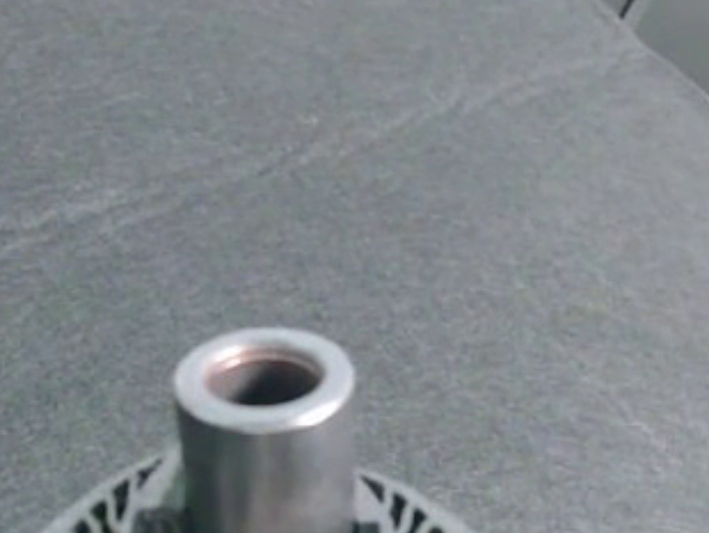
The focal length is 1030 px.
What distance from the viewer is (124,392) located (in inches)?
10.63

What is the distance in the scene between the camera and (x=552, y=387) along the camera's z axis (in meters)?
0.328

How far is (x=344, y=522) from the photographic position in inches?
4.78

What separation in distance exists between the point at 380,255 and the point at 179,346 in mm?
82

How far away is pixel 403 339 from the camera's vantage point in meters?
0.318

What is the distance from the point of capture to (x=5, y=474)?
244mm

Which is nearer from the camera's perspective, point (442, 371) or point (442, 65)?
point (442, 371)

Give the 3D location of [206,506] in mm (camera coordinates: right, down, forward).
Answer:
(-17, 28, 118)

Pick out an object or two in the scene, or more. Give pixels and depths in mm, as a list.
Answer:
- dark grey metal sleeve (266, 460): 111 mm

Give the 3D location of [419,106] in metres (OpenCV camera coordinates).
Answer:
(0.025, -0.061, 0.397)

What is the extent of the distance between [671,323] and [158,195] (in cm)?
18.6

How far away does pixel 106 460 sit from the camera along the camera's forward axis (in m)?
0.255

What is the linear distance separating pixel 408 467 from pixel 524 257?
107 millimetres

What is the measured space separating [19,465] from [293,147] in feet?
0.503

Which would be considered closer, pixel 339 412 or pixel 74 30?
pixel 339 412

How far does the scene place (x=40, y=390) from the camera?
0.262 m

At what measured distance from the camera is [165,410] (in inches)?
10.68

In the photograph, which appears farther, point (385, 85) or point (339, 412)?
point (385, 85)
